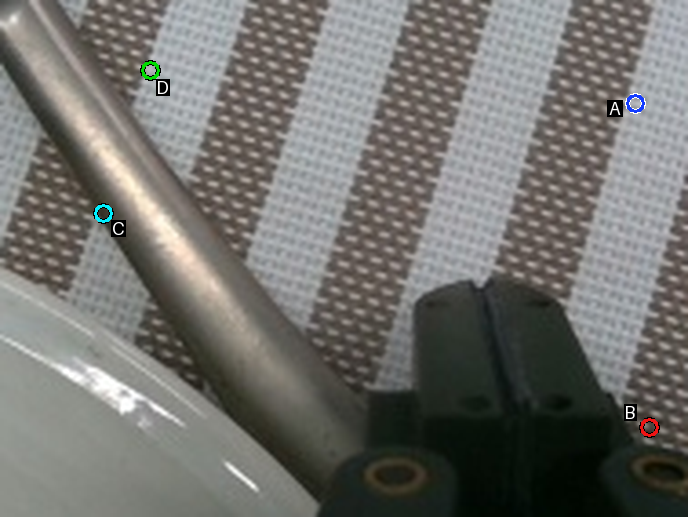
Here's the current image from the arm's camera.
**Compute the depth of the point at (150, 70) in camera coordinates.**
11.9 cm

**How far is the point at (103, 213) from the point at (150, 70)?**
2.2 cm

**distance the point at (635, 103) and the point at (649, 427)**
4.7 cm

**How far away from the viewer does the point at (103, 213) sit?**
11.5 cm

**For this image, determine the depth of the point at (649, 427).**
10.7 cm

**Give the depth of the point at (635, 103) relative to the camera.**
11.3 cm

